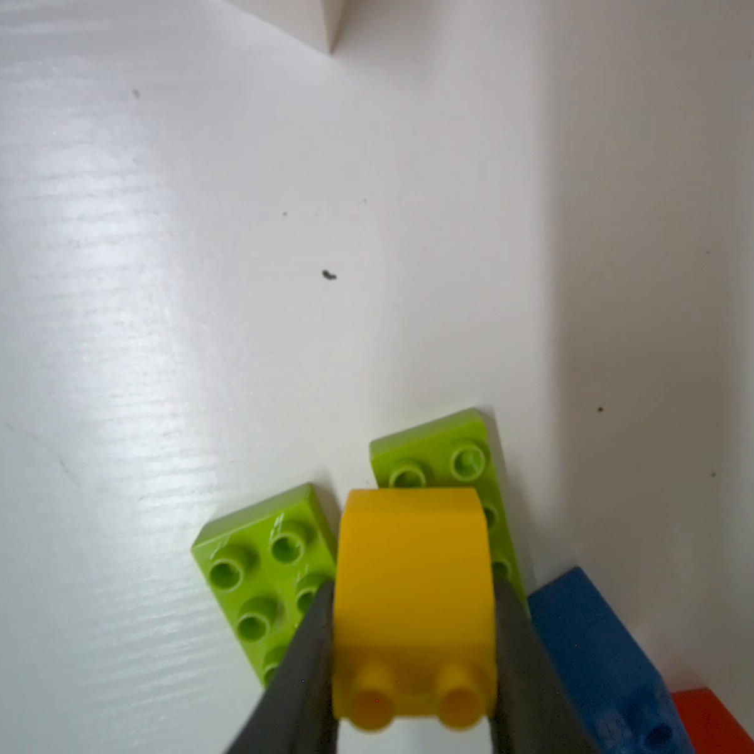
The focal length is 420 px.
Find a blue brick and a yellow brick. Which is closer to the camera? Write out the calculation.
Blue brick: at (607, 671), depth ≈ 10.8 cm
Yellow brick: at (414, 601), depth ≈ 8.2 cm
Compare the depths: 8.2 < 10.8
Answer: yellow brick
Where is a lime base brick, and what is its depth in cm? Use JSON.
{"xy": [263, 553], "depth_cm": 10.9}
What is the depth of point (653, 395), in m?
0.12
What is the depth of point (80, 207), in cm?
9.4
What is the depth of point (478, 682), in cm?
7.6
